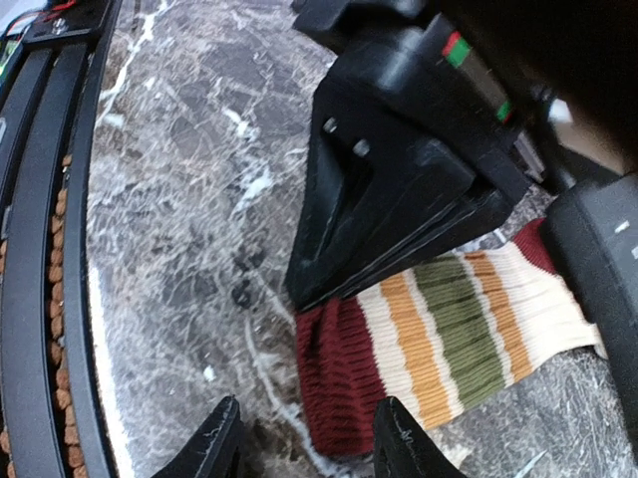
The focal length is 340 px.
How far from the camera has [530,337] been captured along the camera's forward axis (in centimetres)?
15.0

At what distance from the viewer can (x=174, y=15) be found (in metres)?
0.25

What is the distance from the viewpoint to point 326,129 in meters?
0.11

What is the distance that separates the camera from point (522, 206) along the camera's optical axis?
0.23 meters

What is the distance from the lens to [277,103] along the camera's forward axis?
20.5cm

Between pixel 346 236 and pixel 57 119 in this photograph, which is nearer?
pixel 346 236

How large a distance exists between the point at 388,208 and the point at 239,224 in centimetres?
8.3

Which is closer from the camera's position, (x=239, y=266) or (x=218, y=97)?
(x=239, y=266)

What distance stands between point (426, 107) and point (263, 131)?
139 mm

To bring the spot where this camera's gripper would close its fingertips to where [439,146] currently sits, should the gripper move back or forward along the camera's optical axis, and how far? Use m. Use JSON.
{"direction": "back", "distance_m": 0.024}

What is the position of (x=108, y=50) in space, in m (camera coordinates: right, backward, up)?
(-0.150, -0.196, 0.141)

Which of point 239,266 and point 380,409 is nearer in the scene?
point 380,409

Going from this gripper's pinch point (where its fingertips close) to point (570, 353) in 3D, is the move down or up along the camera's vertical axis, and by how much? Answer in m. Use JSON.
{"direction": "down", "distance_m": 0.019}

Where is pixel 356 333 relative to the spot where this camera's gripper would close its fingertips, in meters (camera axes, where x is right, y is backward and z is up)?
(0.018, -0.037, 0.015)

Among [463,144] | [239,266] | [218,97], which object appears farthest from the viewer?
[218,97]

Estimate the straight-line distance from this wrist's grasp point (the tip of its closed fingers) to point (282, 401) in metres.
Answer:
0.02

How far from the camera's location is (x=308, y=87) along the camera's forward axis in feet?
0.74

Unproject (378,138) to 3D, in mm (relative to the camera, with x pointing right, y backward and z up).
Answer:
(17, -83, 26)

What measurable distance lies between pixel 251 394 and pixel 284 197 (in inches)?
3.63

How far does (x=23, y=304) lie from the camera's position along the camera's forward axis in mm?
100

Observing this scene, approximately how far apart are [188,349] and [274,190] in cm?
8.5

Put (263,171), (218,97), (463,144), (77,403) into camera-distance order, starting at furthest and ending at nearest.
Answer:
(218,97) → (263,171) → (77,403) → (463,144)

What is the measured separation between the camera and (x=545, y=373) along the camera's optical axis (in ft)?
0.49

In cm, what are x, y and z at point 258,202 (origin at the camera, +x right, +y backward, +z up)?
(-2.4, -15.8, 1.7)

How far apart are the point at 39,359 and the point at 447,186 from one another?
14.5cm

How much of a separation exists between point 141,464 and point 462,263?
0.542ft

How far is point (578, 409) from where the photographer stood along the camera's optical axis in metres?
0.14
